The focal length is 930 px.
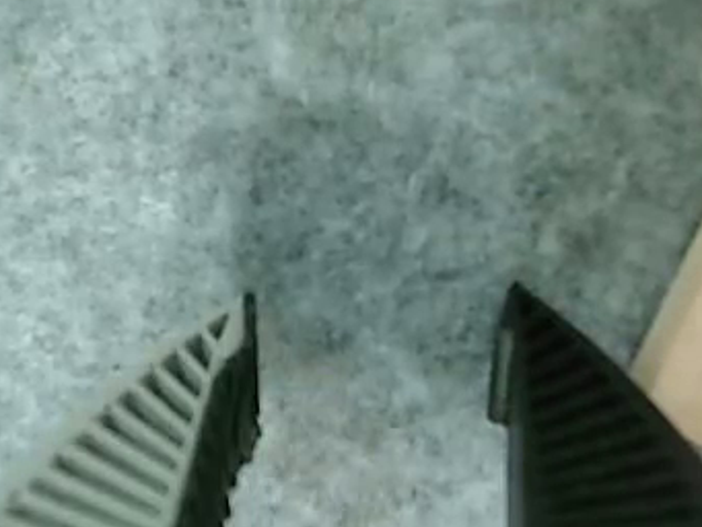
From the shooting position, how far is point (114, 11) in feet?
0.35

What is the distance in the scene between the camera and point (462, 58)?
0.11 metres

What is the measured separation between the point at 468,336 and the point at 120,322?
1.72 inches

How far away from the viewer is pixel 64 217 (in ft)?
0.38

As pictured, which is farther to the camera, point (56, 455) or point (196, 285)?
point (196, 285)

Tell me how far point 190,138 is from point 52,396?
0.04m

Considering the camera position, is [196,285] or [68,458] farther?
[196,285]

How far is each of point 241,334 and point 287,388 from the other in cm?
1.5

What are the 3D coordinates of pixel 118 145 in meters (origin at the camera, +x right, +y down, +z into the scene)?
(-0.028, -0.014, 0.111)

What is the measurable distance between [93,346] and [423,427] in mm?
43

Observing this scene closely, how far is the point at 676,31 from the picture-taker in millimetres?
105

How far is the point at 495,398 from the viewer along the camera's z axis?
111 mm

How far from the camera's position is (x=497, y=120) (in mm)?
109

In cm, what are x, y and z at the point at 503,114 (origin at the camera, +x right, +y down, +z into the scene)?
(1.8, -1.8, 10.9)

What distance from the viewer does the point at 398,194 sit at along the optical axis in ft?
0.37

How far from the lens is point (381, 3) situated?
10.5 centimetres

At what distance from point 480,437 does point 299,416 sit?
0.91 inches

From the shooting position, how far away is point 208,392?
10.0 cm

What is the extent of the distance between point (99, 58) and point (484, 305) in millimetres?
55

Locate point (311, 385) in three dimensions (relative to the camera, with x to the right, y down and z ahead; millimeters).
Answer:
(-5, 15, 120)

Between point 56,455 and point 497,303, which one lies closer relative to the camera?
point 56,455
